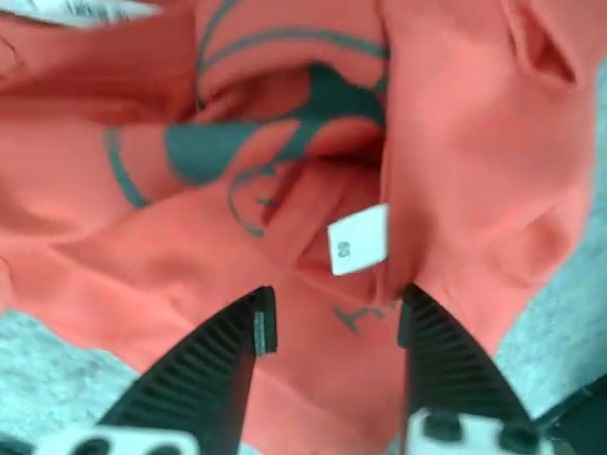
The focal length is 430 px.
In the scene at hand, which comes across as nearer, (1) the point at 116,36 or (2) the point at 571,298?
(1) the point at 116,36

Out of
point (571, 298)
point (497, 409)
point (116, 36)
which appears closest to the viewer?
point (497, 409)

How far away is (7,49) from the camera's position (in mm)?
130

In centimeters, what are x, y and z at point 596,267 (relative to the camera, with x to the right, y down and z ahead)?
(13.0, 1.7, 19.1)

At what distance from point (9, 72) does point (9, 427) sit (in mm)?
192

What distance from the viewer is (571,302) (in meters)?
0.200

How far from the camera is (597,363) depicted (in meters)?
0.222

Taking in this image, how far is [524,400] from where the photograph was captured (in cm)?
23.4

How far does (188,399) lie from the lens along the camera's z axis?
8.8 centimetres

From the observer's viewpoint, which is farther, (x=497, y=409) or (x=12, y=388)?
(x=12, y=388)

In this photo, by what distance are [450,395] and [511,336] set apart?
0.148 m

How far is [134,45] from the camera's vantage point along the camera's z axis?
0.129 meters

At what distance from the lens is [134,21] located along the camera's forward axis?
126 mm

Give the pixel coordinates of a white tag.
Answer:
[358, 239]

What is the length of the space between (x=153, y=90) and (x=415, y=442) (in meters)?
0.120

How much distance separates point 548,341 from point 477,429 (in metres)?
0.169

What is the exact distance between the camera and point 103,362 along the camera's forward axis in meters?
0.205

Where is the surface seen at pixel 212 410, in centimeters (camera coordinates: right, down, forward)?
(-1.8, 3.6, 8.6)
